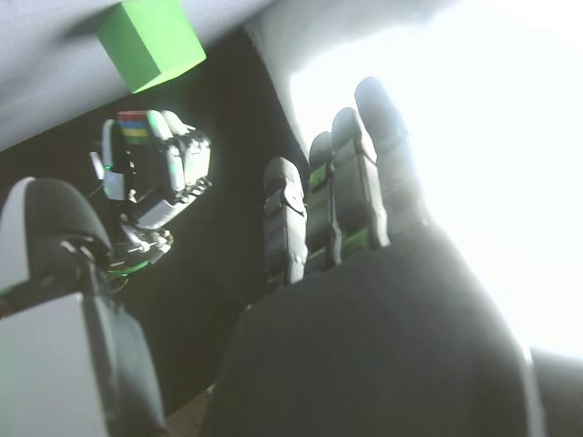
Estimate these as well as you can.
<question>Farther one, point <350, 47> or point <56, 147>?</question>
<answer>Point <56, 147>.</answer>
<question>Point <550, 57> to point <566, 30>, how far? A rough figure will do. Spell it out.</question>
<answer>Three centimetres.</answer>
<question>Is it point <564, 218> or point <566, 30> that's closer to the camera?</question>
<answer>Point <566, 30>.</answer>
<question>Point <83, 124> nearer to the lens than point <21, 59>?</question>
<answer>No.</answer>
<question>what is distance of point <550, 57> to the camera
A rough figure will do. Spell it out.</question>
<answer>Thirty-five centimetres.</answer>
<question>how far away is point <350, 47> from point <83, 124>
A rough figure will do. Spell it out.</question>
<answer>Sixty-eight centimetres.</answer>
